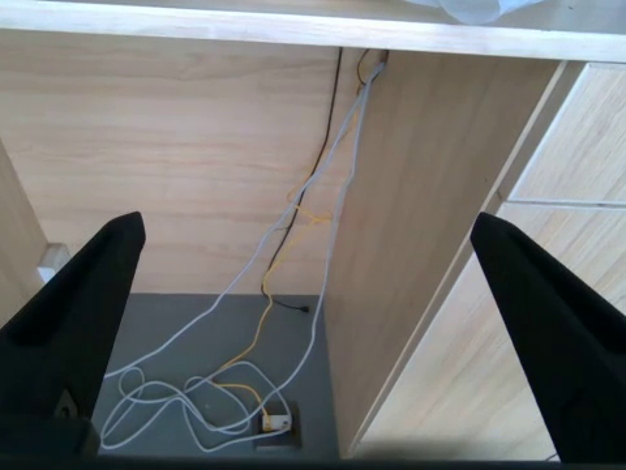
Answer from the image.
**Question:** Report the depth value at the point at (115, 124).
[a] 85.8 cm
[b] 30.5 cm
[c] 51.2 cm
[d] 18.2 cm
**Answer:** [a] 85.8 cm

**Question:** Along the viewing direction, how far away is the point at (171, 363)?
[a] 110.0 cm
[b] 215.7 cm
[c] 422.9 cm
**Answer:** [a] 110.0 cm

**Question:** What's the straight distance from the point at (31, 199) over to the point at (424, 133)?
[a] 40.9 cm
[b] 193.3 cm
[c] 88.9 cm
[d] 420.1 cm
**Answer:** [c] 88.9 cm

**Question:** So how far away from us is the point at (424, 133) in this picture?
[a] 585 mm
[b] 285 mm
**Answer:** [a] 585 mm

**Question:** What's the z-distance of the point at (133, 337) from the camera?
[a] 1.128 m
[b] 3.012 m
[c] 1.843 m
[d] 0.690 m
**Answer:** [a] 1.128 m

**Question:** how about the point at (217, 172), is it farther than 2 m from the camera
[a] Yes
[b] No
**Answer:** [b] No

